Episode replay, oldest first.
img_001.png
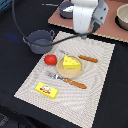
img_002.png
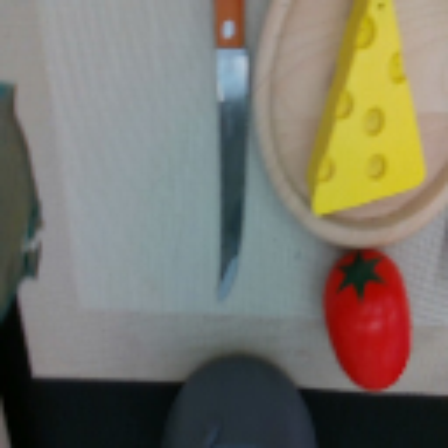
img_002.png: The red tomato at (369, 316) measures 4.5cm across.
